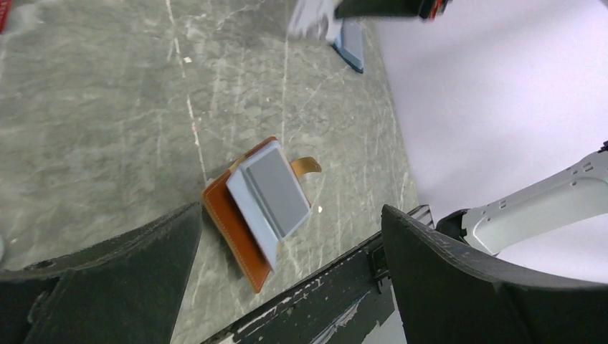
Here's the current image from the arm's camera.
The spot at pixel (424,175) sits 81 cm from the camera.
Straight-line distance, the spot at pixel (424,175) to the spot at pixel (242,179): 63 cm.
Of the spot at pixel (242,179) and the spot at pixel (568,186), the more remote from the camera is the spot at pixel (568,186).
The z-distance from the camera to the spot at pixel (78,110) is 22 cm.
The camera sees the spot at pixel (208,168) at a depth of 30 cm.
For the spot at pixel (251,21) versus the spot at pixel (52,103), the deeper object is the spot at pixel (251,21).
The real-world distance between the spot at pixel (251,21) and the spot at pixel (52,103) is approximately 26 cm.
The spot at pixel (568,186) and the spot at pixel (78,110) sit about 51 cm from each other.
